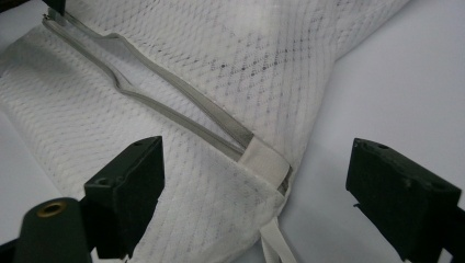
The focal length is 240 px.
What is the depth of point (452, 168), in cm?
12.9
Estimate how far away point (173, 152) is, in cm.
14.9
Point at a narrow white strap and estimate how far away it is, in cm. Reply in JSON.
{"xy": [276, 241], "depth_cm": 11.5}
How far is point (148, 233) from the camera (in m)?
0.107
